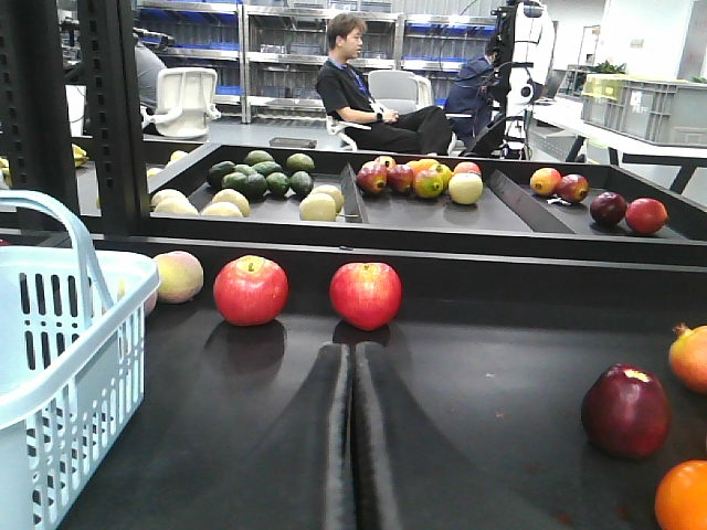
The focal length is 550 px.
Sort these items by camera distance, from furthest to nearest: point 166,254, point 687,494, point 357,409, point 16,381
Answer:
point 166,254
point 16,381
point 687,494
point 357,409

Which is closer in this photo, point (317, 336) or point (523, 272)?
point (317, 336)

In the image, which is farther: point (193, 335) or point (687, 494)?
point (193, 335)

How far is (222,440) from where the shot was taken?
1.730 feet

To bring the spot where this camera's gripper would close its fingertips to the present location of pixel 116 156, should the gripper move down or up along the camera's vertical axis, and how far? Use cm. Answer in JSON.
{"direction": "up", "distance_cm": 16.8}

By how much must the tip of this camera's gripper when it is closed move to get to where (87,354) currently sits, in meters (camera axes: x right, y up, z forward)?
(-0.189, -0.047, 0.276)

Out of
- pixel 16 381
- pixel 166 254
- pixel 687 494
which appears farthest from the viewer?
pixel 166 254

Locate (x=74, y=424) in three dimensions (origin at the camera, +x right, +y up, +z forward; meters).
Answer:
(-0.207, -0.133, 0.414)

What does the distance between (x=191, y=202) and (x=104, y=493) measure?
2.835 feet

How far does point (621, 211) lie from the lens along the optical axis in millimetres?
1221

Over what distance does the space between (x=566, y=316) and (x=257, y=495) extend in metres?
0.828

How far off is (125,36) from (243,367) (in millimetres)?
521

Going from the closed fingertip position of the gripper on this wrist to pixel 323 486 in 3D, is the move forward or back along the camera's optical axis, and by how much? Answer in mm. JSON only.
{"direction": "back", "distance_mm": 54}

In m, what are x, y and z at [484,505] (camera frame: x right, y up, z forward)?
(0.015, -0.029, 0.063)

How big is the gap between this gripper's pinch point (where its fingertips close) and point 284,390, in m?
0.510

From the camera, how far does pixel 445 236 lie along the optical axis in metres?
0.936

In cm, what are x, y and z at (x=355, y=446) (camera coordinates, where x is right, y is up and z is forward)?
(0.1, -3.8, 10.4)

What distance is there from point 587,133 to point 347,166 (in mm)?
1280

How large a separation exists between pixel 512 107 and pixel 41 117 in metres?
1.834

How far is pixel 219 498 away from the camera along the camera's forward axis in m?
0.064

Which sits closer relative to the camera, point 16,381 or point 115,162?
point 16,381

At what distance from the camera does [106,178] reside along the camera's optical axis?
83.2cm

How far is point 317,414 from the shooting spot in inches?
3.38

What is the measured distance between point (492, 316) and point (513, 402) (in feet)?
0.705

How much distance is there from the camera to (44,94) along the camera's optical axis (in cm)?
82.8

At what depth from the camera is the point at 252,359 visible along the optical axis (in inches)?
26.24

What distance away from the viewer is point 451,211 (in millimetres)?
1320
